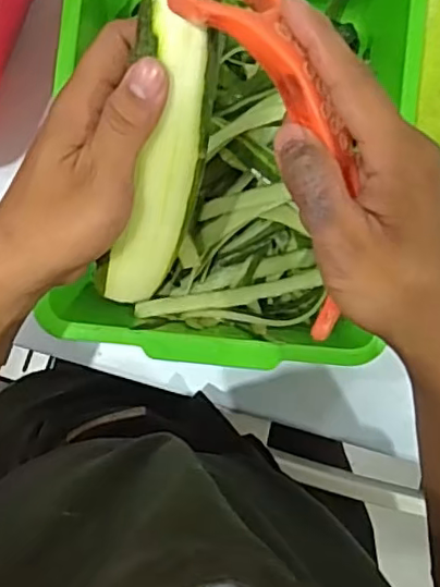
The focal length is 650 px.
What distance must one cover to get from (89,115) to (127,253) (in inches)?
3.10

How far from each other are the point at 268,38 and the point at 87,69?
0.091 m

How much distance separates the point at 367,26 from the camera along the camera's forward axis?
503mm

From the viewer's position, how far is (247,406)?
0.534 meters

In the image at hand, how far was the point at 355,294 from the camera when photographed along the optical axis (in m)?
0.272

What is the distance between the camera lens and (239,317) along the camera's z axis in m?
0.460

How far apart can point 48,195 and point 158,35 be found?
0.085m

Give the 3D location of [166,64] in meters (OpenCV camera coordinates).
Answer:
(-0.023, -0.100, 0.280)

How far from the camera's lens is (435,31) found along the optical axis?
518 millimetres

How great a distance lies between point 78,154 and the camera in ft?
0.953

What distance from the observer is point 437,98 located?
518mm

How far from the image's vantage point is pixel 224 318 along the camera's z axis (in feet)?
1.519

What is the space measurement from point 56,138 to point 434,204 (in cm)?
16.7

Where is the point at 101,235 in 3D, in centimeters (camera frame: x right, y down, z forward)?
(-5.4, -2.8, 30.8)

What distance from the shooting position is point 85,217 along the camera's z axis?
0.300 metres

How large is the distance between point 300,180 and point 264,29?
62mm

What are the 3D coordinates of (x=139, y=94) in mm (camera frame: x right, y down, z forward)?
(-34, -86, 278)
